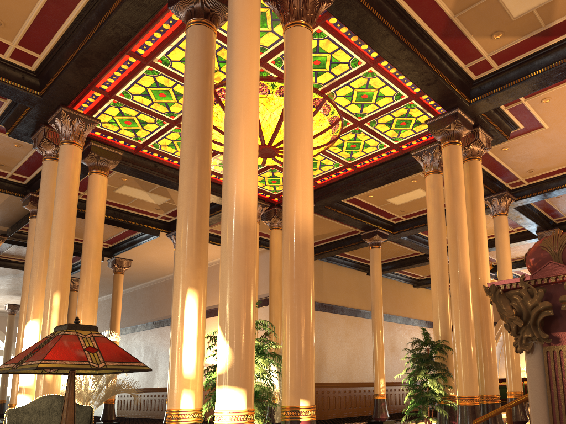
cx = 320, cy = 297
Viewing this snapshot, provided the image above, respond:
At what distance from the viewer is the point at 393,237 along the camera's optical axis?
51.2ft

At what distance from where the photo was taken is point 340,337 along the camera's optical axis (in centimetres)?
1893

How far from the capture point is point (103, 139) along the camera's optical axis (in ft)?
32.0

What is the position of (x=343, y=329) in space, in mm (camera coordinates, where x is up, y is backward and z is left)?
(-1267, -19124, -920)

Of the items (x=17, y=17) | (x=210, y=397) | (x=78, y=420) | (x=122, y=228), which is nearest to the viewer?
(x=78, y=420)

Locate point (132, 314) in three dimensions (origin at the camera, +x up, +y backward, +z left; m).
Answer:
(-0.83, -23.58, 9.21)

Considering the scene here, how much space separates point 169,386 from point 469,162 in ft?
23.1

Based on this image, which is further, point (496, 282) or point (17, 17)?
point (17, 17)

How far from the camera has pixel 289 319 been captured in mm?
5058

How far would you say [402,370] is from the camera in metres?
21.8

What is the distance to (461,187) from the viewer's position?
8449mm

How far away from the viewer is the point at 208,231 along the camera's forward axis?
5324mm

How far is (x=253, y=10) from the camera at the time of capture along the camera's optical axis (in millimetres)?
5093

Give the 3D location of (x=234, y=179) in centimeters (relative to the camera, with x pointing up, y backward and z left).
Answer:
(115, -468, 86)

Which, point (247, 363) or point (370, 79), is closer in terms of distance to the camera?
point (247, 363)

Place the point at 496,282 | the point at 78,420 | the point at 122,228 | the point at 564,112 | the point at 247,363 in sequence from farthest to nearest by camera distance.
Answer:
the point at 122,228
the point at 564,112
the point at 247,363
the point at 78,420
the point at 496,282

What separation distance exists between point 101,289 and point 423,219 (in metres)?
17.3

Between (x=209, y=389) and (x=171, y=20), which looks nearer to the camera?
(x=171, y=20)

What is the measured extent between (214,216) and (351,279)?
792cm

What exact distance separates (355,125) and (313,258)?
5117mm

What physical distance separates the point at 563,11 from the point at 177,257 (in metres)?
6.26

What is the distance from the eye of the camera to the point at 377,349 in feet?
46.7

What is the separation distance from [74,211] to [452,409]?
759cm
